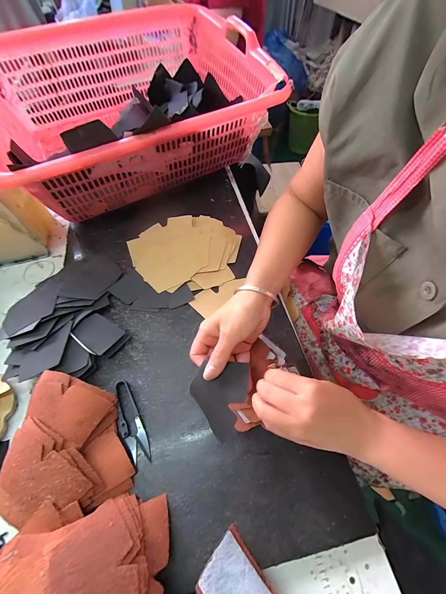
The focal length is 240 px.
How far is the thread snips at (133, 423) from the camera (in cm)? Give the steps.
Opposite edges: (121, 381), (150, 462)
Real size ~ 10.5 cm
Size in the image = sqrt((150 - 121)**2 + (462 - 381)**2) = 86 px
Depth = focal length * real size / size in the image = 240 * 10.5 / 86 = 29.3 cm
